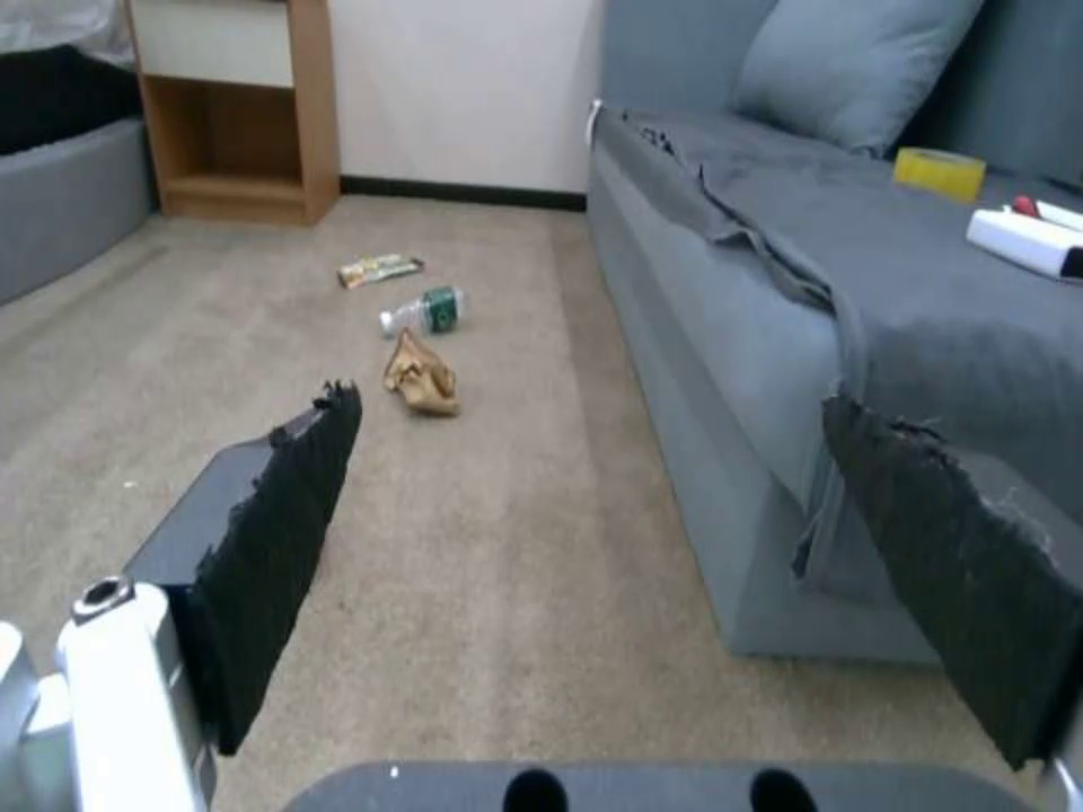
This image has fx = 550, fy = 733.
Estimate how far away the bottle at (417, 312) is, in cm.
107.4
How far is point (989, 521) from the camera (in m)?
0.080
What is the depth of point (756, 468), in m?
0.533
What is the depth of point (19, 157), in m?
1.070
